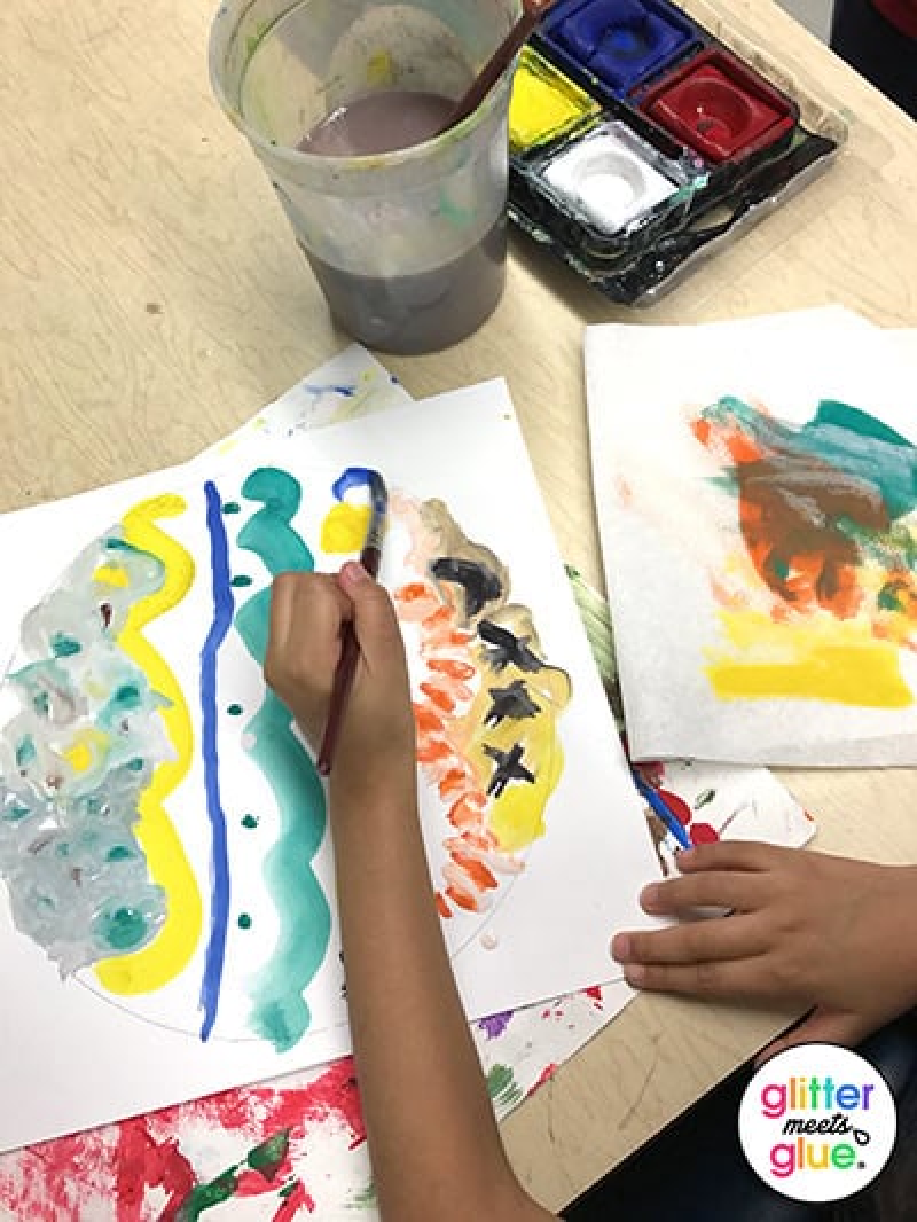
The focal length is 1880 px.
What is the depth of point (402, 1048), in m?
0.72
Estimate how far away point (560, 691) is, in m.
0.78
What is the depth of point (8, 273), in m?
0.89
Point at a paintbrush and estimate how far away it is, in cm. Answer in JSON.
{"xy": [349, 633], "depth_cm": 77.8}
